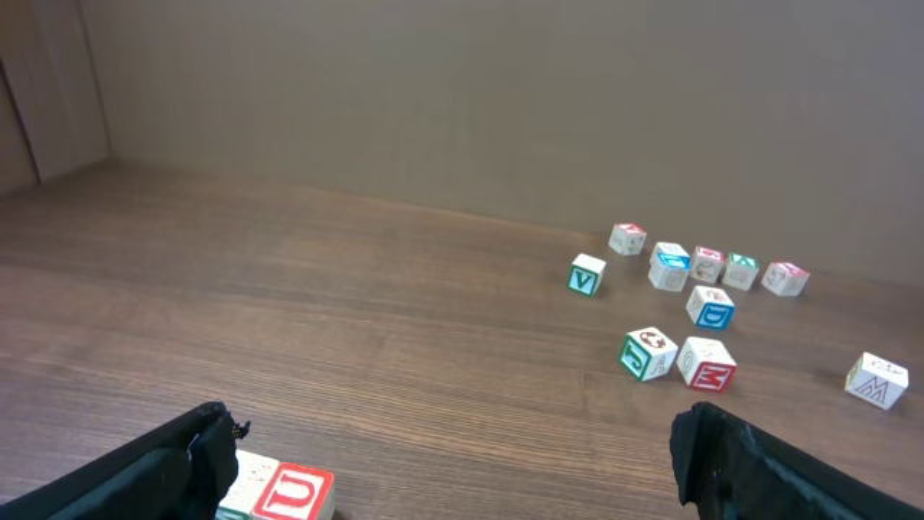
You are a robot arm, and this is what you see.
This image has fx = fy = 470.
Do we move right or left to line up with the soccer-ball cube near [711, 305]?
Answer: right
How far from the tips of my gripper is the cat cube near [650, 348] in mm? No need to be exact.
Answer: 316 mm
Quick check: fingertips to the soccer-ball cube near [711, 305], along the approach axis, how far in mm? No need to be exact.
Answer: 318 mm
